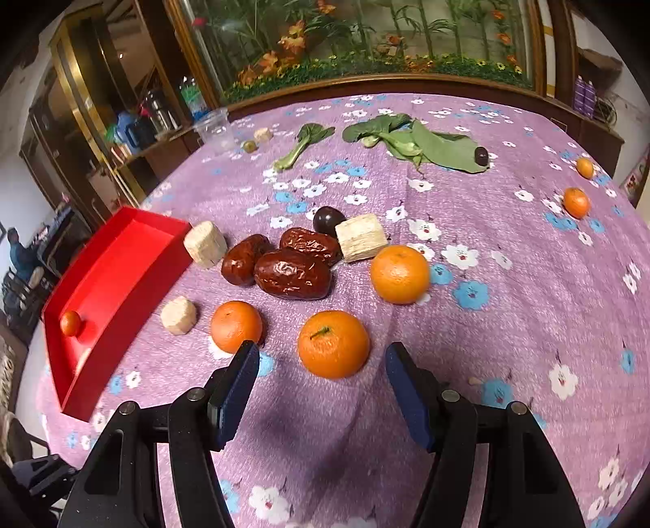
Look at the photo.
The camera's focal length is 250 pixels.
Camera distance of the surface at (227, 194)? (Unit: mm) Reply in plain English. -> Relative to the camera, the surface at (227, 194) sits at a depth of 289 mm.
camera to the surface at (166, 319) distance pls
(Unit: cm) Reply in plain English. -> From the viewpoint of this photo, the surface at (166, 319) is 16.4 cm away.
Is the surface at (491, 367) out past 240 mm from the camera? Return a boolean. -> False
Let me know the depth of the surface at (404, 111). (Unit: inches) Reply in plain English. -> In this image, the depth of the surface at (404, 111) is roughly 14.6 in.
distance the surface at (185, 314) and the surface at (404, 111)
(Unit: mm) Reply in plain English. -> The distance of the surface at (185, 314) from the surface at (404, 111) is about 474 mm.
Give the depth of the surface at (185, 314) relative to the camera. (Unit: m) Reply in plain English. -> From where the picture was taken, the surface at (185, 314) is about 0.165 m away.
